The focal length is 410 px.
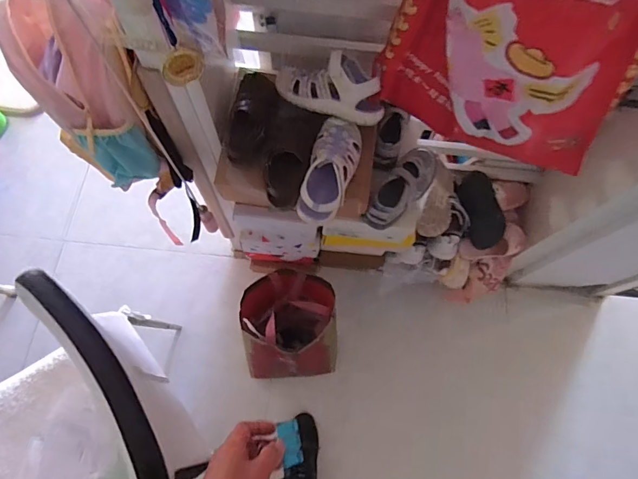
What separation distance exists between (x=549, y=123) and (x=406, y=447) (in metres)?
1.121

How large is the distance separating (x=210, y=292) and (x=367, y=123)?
91.8 centimetres

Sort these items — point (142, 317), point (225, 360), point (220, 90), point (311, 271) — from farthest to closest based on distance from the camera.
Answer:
point (225, 360) > point (311, 271) > point (142, 317) > point (220, 90)

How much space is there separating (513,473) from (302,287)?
921 mm

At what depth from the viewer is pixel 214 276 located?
4.703 ft

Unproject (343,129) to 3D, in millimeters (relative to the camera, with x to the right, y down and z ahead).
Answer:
(46, -207, 766)

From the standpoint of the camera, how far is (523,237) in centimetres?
120.7

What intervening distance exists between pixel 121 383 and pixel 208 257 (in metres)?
0.899

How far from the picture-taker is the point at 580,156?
2.259ft

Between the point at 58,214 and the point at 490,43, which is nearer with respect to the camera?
the point at 490,43

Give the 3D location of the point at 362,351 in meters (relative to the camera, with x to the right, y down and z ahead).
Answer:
(0.150, 0.388, 1.398)

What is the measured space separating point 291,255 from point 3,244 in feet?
3.592

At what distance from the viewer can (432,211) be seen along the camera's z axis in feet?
3.392

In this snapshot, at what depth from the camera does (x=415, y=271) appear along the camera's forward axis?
1235 mm

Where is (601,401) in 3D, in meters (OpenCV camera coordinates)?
(1.056, 0.606, 1.516)

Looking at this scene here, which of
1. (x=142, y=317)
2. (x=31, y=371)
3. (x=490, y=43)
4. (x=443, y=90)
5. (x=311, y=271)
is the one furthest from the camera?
(x=311, y=271)

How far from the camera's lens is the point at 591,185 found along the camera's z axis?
978 mm

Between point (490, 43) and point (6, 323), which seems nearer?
point (490, 43)

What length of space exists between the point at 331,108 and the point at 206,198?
484mm

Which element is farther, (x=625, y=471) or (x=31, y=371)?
(x=625, y=471)

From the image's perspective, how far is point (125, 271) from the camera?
1.425 meters

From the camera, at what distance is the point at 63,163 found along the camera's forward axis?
1532mm

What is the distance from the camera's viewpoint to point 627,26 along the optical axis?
1.661 feet
